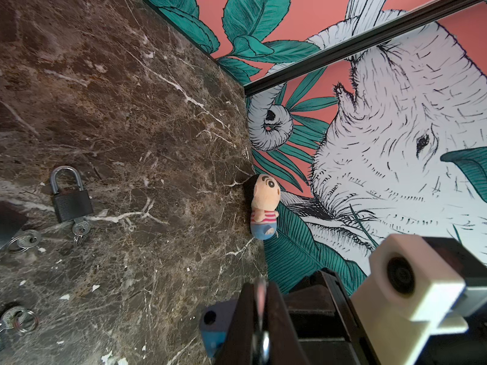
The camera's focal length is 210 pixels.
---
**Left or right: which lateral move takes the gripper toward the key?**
Left

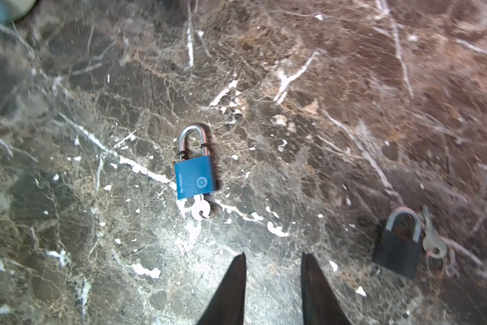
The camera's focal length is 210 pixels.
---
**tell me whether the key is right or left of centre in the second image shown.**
Right

